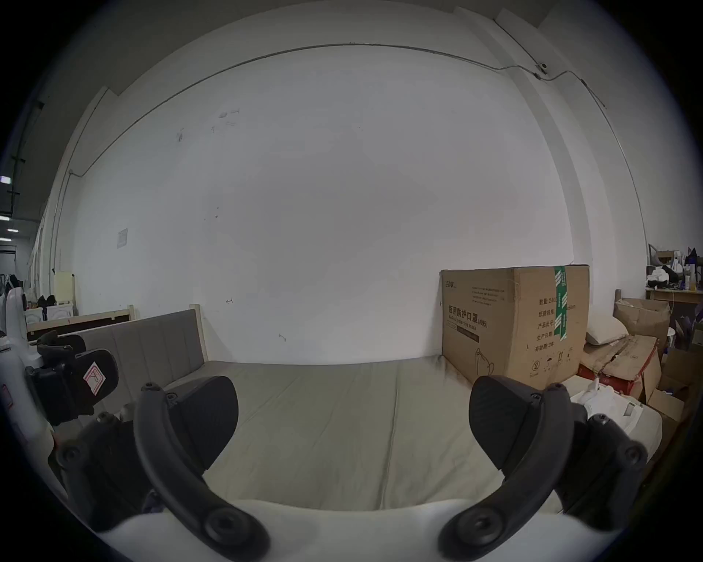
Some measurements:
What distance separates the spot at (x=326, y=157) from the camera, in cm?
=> Depth: 111.3cm.
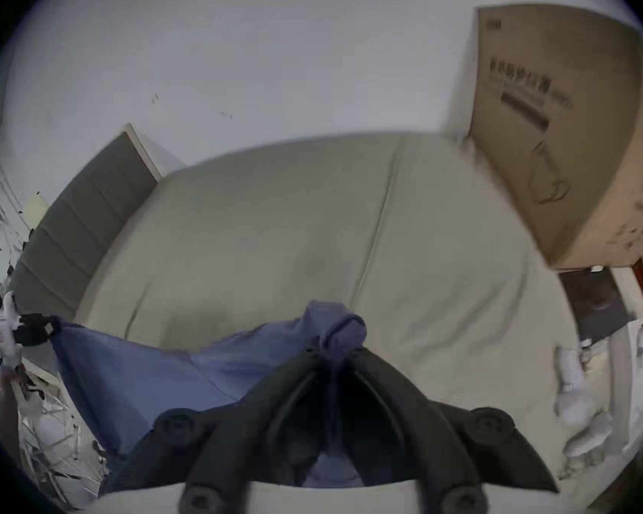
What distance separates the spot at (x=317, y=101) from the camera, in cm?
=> Depth: 63.4cm.
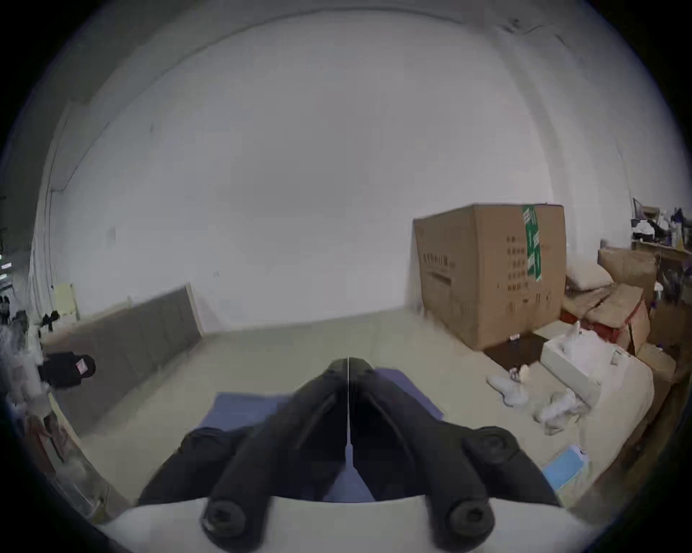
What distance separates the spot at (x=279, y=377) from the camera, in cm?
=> Depth: 66.0cm.
